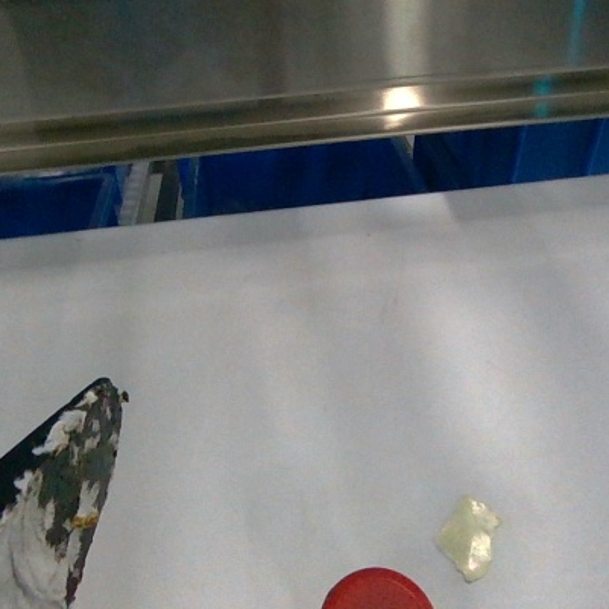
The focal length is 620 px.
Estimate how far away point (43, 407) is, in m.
0.336
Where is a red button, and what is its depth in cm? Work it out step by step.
Location: (368, 586)
Opposite edges: (333, 588), (419, 588)
Apparent size = 419 - 333 = 86 px
Actual size ~ 2.8 cm
Depth = focal length * actual size / apparent size = 620 * 2.8 / 86 = 20.2 cm
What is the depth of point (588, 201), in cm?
44.9
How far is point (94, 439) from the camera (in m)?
0.089
